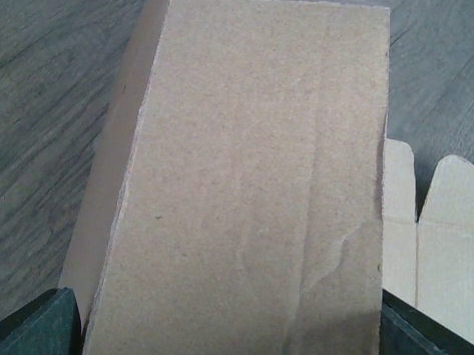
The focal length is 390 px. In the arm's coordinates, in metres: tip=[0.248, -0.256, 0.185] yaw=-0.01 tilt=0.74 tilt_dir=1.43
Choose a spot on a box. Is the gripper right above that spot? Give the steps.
Box: at (222, 263)
Where the gripper would land: (214, 310)
Gap right in the picture ≈ 0.001 m
Gap up in the picture ≈ 0.010 m
Picture right, in the arm's axes = (cos(yaw), sin(yaw)) = (cos(-0.01), sin(-0.01)) = (1.000, -0.010)
Picture up, in the arm's axes = (-sin(yaw), cos(yaw)) = (0.010, 1.000)
Move = gap right × picture right + gap up × picture up = 0.001 × (1.000, -0.010) + 0.010 × (0.010, 1.000) = (0.001, 0.010) m
Target = tip + move = (0.248, -0.256) + (0.001, 0.010) = (0.249, -0.246) m
Length of the move = √(0.001² + 0.010²) = 0.010 m
Lined up (within 0.02 m)? 0.010 < 0.02, so yes
